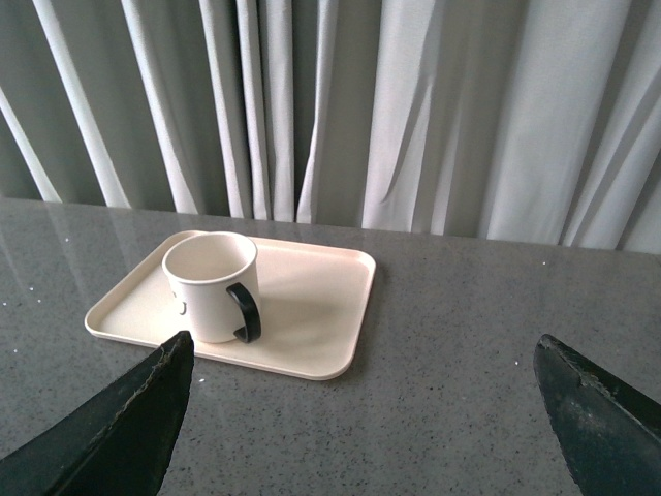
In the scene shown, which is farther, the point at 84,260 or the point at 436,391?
the point at 84,260

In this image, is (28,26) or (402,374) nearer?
(402,374)

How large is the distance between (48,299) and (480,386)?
51.4cm

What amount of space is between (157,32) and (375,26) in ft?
0.96

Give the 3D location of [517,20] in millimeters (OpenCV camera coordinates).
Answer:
(218, -271, 474)

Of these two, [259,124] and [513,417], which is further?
[259,124]

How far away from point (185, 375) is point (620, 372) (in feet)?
1.50

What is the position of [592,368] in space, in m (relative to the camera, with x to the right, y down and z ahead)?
(0.054, 0.024, 0.084)

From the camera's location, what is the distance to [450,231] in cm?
64.1

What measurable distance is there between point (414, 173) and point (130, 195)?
0.49 m

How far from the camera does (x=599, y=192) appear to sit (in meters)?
0.54

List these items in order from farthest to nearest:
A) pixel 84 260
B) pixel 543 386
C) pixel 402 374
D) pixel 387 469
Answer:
1. pixel 84 260
2. pixel 402 374
3. pixel 387 469
4. pixel 543 386

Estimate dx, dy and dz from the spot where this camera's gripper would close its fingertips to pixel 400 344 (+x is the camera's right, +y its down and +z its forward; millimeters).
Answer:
(66, 76, 339)

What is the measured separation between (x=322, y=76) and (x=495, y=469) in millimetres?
459

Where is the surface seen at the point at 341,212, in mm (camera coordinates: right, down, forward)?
(17, -66, 667)

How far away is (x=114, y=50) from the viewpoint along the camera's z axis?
0.60 meters

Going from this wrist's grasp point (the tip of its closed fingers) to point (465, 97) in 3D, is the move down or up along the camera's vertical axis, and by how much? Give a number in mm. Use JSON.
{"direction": "up", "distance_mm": 219}

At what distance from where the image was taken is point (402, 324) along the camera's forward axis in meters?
0.47

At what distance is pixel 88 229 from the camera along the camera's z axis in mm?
660

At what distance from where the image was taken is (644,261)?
577 millimetres

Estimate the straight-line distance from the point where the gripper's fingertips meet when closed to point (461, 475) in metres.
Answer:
0.28

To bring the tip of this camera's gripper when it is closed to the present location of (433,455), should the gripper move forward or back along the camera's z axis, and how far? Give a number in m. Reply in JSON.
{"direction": "forward", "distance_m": 0.234}

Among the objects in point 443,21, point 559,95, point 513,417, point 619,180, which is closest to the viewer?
point 513,417

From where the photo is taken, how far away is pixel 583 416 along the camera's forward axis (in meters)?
0.08

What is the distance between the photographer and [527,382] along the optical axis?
1.300ft

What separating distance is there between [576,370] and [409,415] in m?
0.31

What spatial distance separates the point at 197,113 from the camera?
63.1 cm
